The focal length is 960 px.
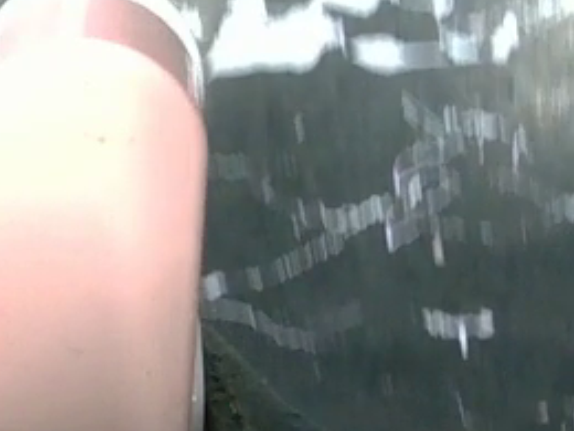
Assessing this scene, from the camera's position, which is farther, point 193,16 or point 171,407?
point 193,16

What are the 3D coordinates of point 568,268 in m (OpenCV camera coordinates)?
(0.065, 0.013, 0.242)

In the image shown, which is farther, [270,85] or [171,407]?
[270,85]

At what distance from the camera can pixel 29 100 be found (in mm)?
77

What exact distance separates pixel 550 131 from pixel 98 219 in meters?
0.17

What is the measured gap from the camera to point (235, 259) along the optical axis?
24.1 cm

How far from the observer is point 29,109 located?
3.06 inches

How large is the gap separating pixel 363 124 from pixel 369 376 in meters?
0.06

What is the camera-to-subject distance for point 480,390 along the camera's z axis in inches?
9.71

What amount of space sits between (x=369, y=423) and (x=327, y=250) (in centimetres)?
4.5

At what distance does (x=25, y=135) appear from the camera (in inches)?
3.11

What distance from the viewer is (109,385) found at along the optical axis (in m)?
0.09

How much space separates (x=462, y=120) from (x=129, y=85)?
168mm

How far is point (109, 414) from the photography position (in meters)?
0.10

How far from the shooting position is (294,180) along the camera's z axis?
238 millimetres

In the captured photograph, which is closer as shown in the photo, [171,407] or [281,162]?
[171,407]

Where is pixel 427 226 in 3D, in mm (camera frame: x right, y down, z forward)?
(32, 3, 240)

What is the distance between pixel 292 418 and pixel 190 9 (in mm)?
148

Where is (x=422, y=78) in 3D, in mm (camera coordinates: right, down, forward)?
(31, -32, 234)

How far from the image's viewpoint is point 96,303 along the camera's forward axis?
3.45 inches
